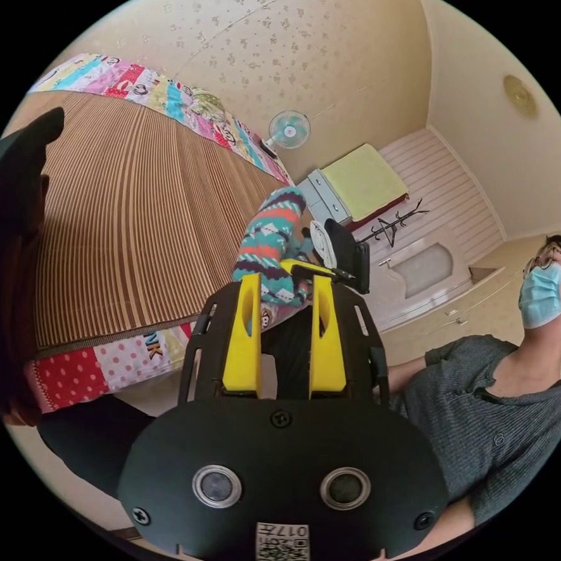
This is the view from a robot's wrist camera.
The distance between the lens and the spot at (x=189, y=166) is 21.2 inches.
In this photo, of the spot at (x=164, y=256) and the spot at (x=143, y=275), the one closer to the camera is the spot at (x=143, y=275).
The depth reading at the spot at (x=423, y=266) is 93.1 inches.
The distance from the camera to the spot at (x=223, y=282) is 18.3 inches.
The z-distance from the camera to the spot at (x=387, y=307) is 108.3 inches.
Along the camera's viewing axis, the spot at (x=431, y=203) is 83.9 inches out.
